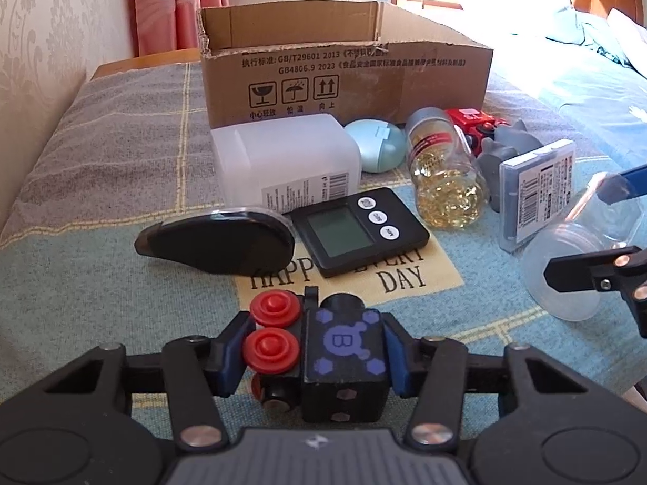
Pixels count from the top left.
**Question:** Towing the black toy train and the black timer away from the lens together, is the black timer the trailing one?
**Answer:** No.

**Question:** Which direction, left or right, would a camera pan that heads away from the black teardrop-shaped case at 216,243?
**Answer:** Right.

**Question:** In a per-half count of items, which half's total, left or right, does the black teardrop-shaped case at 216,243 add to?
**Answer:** Left.

